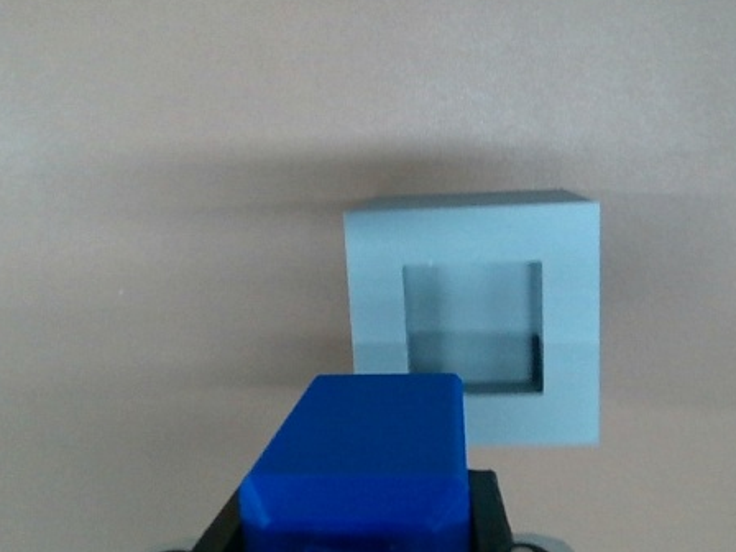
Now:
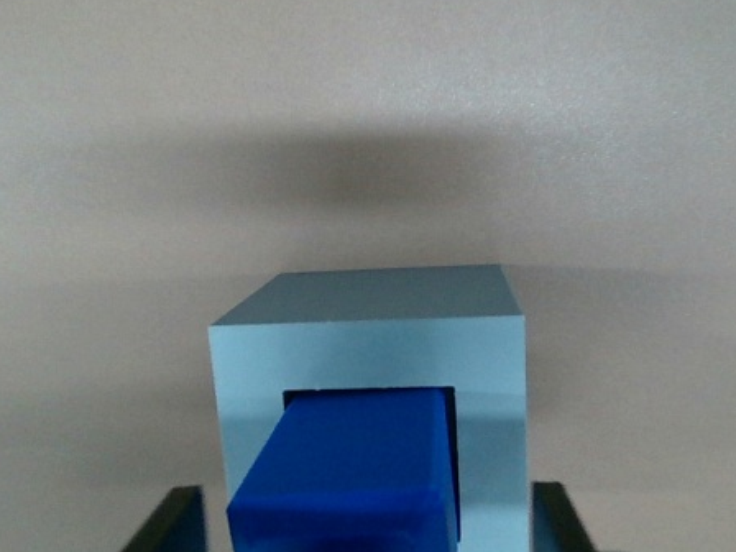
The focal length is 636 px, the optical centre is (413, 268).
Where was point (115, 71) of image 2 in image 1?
[238, 24]
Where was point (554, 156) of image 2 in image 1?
[610, 97]
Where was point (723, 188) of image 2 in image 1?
out of view
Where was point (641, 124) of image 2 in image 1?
[685, 68]
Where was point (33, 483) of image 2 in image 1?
[154, 384]
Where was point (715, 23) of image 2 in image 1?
out of view
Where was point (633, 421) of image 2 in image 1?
[676, 328]
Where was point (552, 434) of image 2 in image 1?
[606, 340]
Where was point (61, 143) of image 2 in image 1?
[190, 86]
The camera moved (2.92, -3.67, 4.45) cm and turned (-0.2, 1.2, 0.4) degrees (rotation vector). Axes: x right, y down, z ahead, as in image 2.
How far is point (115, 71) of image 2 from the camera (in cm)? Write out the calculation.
Same point in image 1: (238, 24)
Lens distortion: small
Corrected for the turn = (238, 24) rotated by (0.2, -1.2, -0.4) degrees = (222, 21)
Shift in x = 222 - 115 = 107 px
Pixels from centre = 222 - 413 = -191 px
Depth = (focal length * move right - pixels from centre * move ahead) / shift = (636 * 2.92 - (-191) * 4.45) / 107 = (1857.12 - (-849.95)) / 107 = 2707.07 / 107 = 25.3 cm
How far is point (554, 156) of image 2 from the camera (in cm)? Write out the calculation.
Same point in image 1: (610, 97)
Lens distortion: small
Corrected for the turn = (610, 97) rotated by (0.2, -1.2, -0.4) degrees = (594, 94)
Shift in y = 94 - 156 = -62 px
Pixels from centre = 94 - 268 = -174 px
Depth = (focal length * move down - pixels from centre * move ahead) / shift = (636 * (-3.67) - (-174) * 4.45) / (-62) = (-2334.12 - (-774.3)) / (-62) = -1559.82 / (-62) = 25.2 cm
